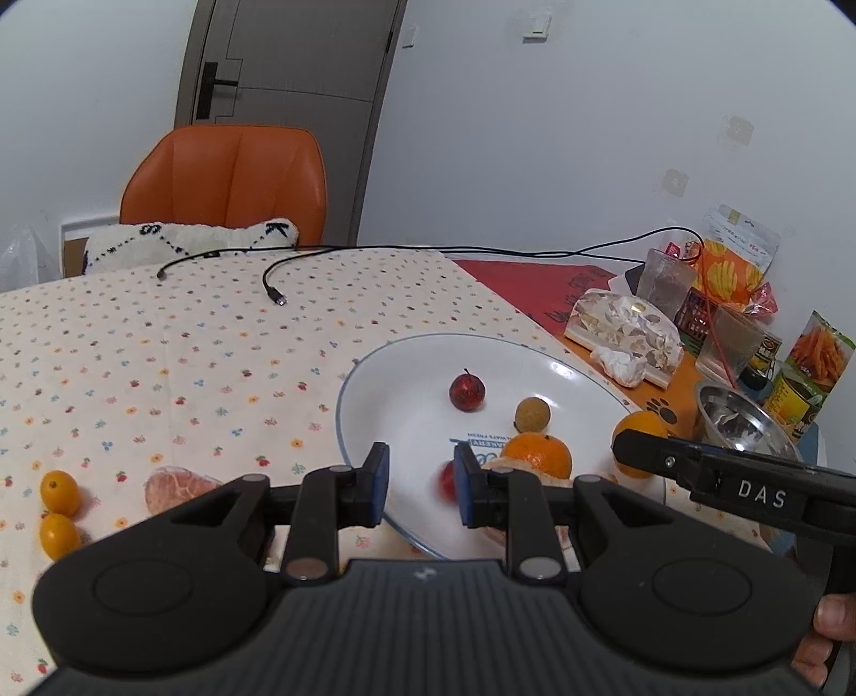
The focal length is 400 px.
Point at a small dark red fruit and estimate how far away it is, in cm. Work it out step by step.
Position in the image: (468, 390)
Opposite edges: (452, 382), (482, 402)
Apparent span = sqrt((482 - 452)**2 + (402 - 382)**2) = 36 px
Actual span ~ 2.5 cm
Distance from the camera = focal length * actual span / apparent span = 400 * 2.5 / 36 = 27.8 cm
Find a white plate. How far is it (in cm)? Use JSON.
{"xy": [394, 400], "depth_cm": 25.7}
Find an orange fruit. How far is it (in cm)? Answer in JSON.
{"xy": [545, 453], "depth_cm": 21.0}
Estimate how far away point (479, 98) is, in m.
1.082
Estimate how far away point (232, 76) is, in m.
1.120
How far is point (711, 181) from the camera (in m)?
0.602
